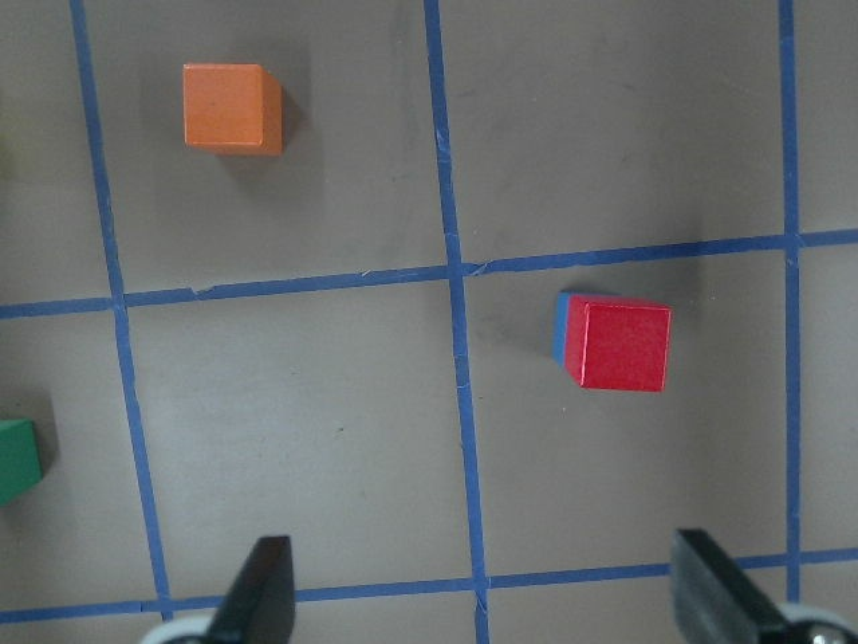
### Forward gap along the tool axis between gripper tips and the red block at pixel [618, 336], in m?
0.192 m or so.

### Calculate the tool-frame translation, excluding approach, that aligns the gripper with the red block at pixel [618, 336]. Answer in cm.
It's 9.2 cm to the right and 2.9 cm up in the gripper's frame.

